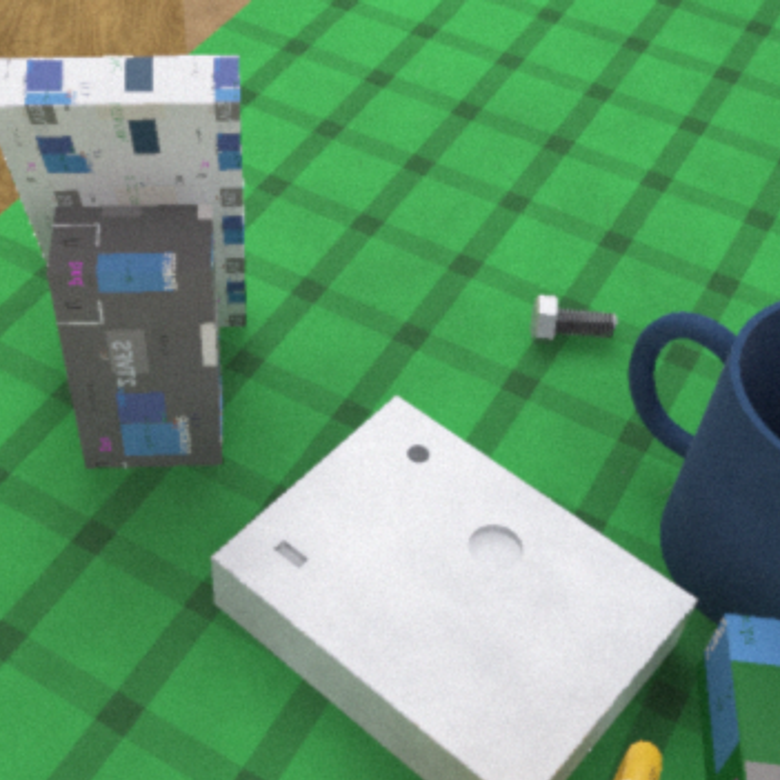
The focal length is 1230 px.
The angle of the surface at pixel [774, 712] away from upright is 90 deg.
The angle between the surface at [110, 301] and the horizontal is 90 deg.
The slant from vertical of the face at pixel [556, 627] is 90 deg.
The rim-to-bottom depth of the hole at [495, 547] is 0.5cm.
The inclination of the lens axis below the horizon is 49 deg.
